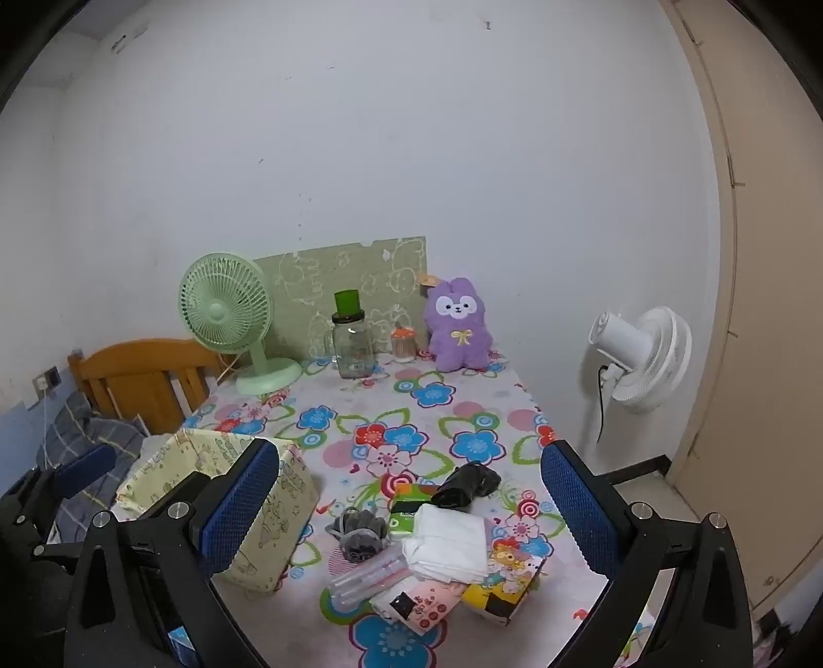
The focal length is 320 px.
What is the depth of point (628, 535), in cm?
5.5
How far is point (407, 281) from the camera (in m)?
0.767
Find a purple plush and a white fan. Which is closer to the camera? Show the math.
Purple plush: pixel (455, 312), depth ≈ 68.8 cm
White fan: pixel (649, 353), depth ≈ 60.9 cm
Depths: 60.9 < 68.8
Answer: white fan
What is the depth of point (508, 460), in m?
0.406
